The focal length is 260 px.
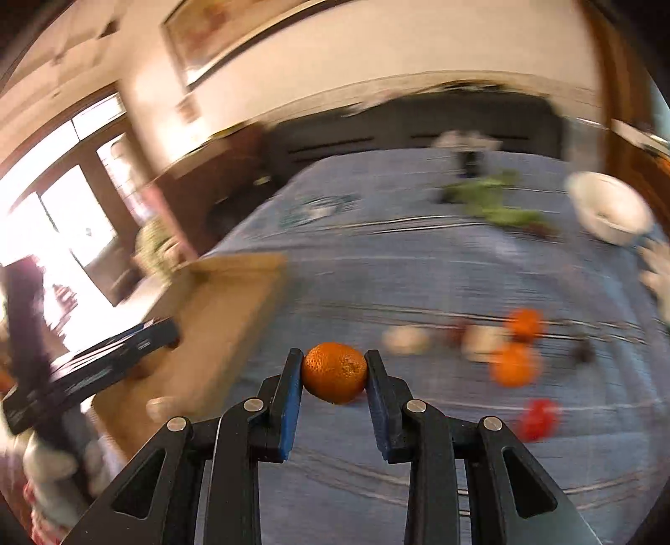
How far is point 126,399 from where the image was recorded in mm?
239

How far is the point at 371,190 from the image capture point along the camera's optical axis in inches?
17.74

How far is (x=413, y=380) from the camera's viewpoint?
19.0cm

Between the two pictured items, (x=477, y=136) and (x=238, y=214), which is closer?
(x=477, y=136)

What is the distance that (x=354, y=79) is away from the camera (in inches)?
45.30

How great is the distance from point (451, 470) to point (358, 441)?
0.452ft

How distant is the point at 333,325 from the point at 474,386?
0.477 feet

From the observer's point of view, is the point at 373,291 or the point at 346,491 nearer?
the point at 346,491

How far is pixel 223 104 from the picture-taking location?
1.607m

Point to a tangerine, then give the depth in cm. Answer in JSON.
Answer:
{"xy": [334, 372], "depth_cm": 9.9}

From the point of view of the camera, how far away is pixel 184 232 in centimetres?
134.7

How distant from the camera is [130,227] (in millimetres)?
2395

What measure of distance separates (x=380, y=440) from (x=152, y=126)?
3.614 meters

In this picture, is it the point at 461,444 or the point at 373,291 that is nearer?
the point at 461,444

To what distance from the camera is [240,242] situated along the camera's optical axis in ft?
1.446

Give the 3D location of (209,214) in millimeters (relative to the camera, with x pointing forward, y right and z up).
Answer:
(1422, -750, 464)

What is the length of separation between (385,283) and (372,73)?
1485 millimetres

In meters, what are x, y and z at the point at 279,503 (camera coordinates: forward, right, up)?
(0.141, -0.039, -0.160)
